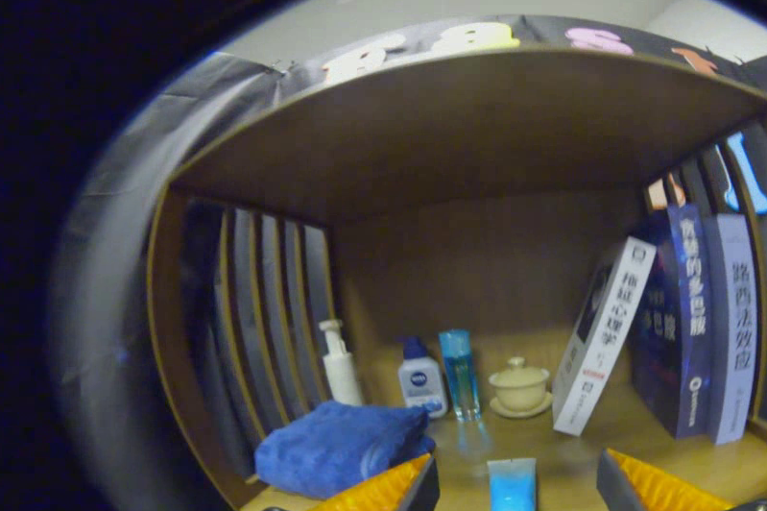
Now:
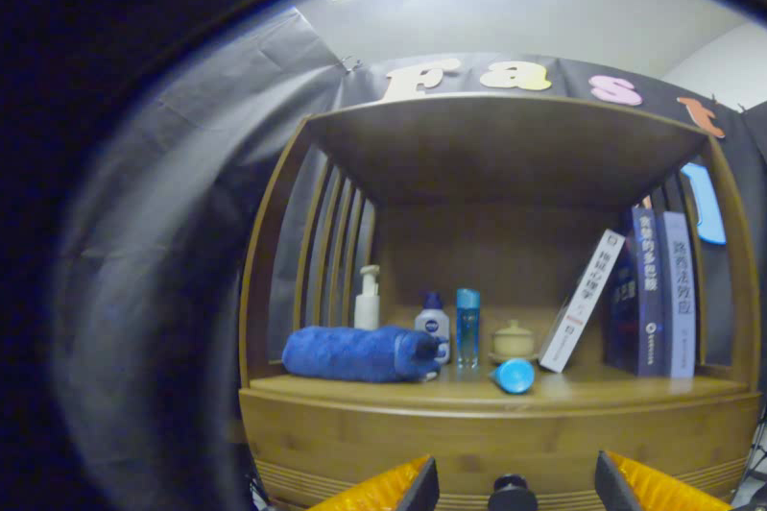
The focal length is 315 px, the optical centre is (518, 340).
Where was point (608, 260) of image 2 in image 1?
[635, 286]
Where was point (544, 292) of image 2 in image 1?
[551, 306]
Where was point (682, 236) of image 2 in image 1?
[743, 252]
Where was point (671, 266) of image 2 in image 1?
[728, 301]
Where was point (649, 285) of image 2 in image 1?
[695, 327]
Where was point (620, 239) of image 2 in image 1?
[650, 251]
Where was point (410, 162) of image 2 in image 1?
[335, 178]
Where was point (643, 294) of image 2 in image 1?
[687, 340]
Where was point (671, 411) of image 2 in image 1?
out of view
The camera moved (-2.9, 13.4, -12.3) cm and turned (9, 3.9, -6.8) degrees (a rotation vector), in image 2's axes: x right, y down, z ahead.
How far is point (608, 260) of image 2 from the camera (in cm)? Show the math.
Same point in image 1: (635, 286)
Lens distortion: too large to triangulate
Estimated depth: about 44.5 cm
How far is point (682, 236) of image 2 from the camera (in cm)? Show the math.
Same point in image 1: (743, 252)
Lens distortion: too large to triangulate
Estimated depth: about 37.0 cm
